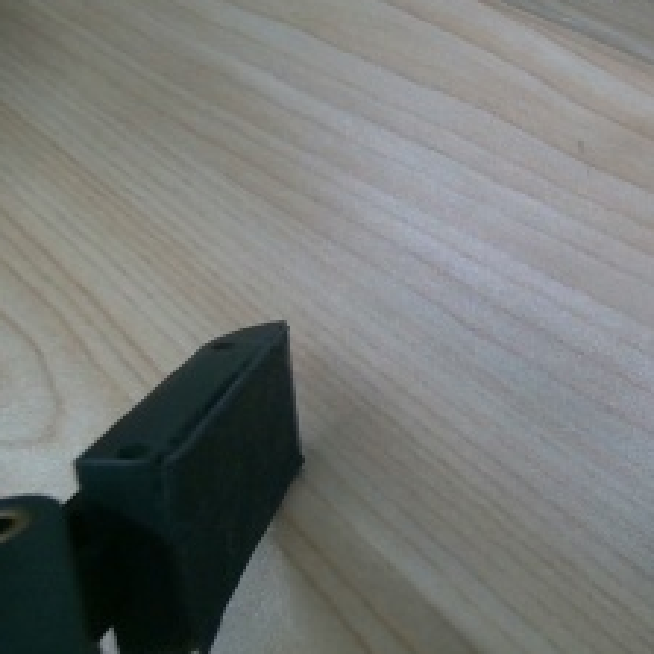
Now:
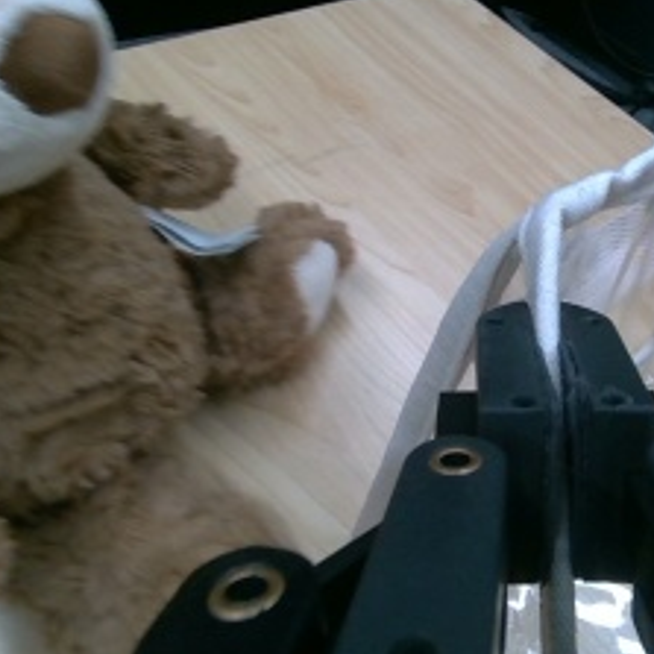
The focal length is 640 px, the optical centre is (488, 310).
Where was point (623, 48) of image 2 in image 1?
out of view
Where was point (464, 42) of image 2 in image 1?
out of view
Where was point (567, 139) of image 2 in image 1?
out of view
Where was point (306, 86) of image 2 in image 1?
out of view
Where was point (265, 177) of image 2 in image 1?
out of view
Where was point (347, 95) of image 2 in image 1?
out of view
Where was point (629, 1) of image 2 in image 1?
out of view
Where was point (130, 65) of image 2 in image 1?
out of view
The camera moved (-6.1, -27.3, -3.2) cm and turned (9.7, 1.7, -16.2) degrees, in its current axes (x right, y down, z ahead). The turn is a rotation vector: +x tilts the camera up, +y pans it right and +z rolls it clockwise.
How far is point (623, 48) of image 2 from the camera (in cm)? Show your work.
Match in image 1: out of view, so can't triangulate
Depth ≈ 159.2 cm
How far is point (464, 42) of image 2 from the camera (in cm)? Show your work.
Match in image 1: out of view, so can't triangulate
Depth ≈ 51.6 cm
